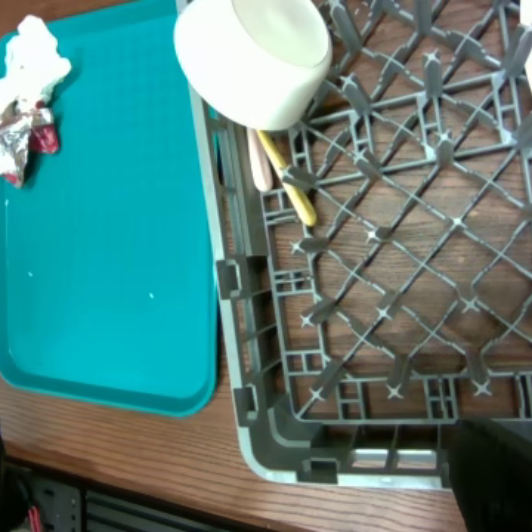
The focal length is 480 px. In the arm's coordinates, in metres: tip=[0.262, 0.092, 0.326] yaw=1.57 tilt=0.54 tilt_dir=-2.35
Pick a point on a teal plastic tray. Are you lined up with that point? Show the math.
Teal plastic tray: at (102, 285)
Going straight down, the gripper lands at: (382, 285)
Error right in the image ≈ -0.291 m
Error up in the image ≈ -0.015 m
Image right, in the arm's axes = (cos(yaw), sin(yaw)) = (cos(1.57), sin(1.57)) = (0.001, 1.000)
Image up, in the arm's axes = (-sin(yaw), cos(yaw)) = (-1.000, 0.001)
Move = error right · image right + error up · image up = -0.291 · (0.001, 1.000) + (-0.015) · (-1.000, 0.001) = (0.015, -0.291) m
Target = tip + move = (0.262, 0.092) + (0.015, -0.291) = (0.277, -0.199) m
Length of the move = √(0.015² + (-0.291)²) = 0.291 m
Lined up (within 0.02 m)? 0.291 ≥ 0.02, so no
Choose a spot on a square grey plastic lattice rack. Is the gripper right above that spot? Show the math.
Square grey plastic lattice rack: at (395, 308)
Going straight down, the gripper lands at: (382, 285)
Error right in the image ≈ 0.010 m
Error up in the image ≈ -0.019 m
Image right, in the arm's axes = (cos(yaw), sin(yaw)) = (cos(1.57), sin(1.57)) = (0.001, 1.000)
Image up, in the arm's axes = (-sin(yaw), cos(yaw)) = (-1.000, 0.001)
Move = error right · image right + error up · image up = 0.010 · (0.001, 1.000) + (-0.019) · (-1.000, 0.001) = (0.019, 0.010) m
Target = tip + move = (0.262, 0.092) + (0.019, 0.010) = (0.281, 0.102) m
Length of the move = √(0.019² + 0.010²) = 0.021 m
Lined up (within 0.02 m)? 0.021 ≥ 0.02, so no
